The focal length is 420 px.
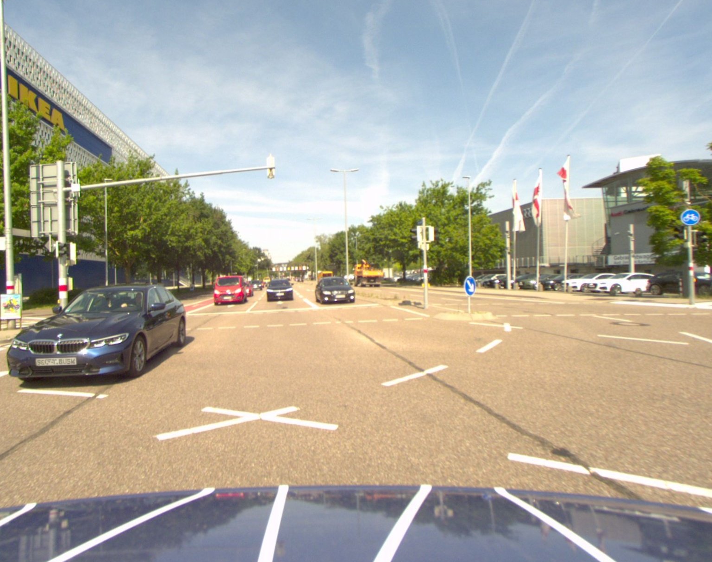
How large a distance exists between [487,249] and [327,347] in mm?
40079

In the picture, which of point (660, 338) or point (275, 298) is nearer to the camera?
point (660, 338)

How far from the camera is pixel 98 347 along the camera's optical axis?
544cm

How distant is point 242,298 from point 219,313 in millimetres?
6274

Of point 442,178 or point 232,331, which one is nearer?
point 232,331

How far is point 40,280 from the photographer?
4366 centimetres

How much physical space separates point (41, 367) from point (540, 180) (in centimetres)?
3322

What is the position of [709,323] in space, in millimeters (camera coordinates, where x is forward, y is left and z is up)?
(13752, -9633, -1172)

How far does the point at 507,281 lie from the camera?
40038 millimetres

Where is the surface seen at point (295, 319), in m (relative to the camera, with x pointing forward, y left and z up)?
(15.76, 2.43, -1.47)

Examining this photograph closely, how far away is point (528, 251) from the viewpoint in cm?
6837

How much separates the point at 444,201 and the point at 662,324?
40324 mm

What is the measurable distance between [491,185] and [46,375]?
164 feet

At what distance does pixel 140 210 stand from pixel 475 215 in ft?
115

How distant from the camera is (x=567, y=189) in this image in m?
29.2

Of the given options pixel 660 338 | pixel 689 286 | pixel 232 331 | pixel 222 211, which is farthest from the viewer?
pixel 222 211

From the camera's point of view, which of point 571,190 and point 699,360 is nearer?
point 699,360

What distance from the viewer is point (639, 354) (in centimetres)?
864

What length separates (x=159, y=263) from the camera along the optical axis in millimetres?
50679

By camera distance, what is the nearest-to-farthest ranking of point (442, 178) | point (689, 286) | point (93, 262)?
point (689, 286) < point (442, 178) < point (93, 262)

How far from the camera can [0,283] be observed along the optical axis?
36.6 metres

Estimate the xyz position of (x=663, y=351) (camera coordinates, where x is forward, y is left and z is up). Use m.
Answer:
(9.00, -5.56, -1.31)

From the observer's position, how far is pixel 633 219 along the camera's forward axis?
163ft
